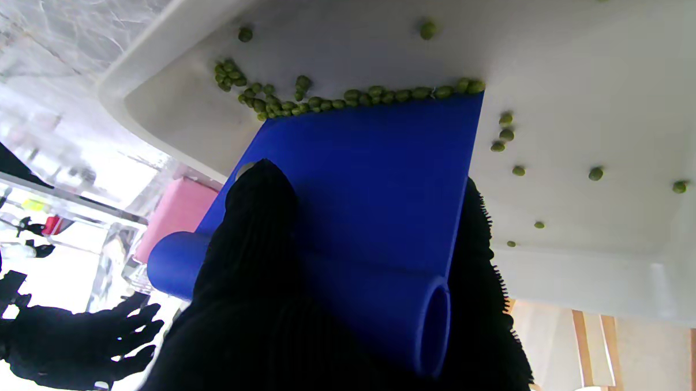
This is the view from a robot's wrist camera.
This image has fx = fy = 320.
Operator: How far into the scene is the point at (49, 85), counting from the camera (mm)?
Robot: 232 millimeters
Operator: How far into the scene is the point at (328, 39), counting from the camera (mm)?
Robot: 119 millimeters
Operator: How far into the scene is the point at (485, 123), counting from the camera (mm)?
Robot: 141 millimeters
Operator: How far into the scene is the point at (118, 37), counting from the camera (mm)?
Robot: 158 millimeters
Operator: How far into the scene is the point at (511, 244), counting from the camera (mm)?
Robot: 261 millimeters
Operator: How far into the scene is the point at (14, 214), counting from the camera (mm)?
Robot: 1745 millimeters
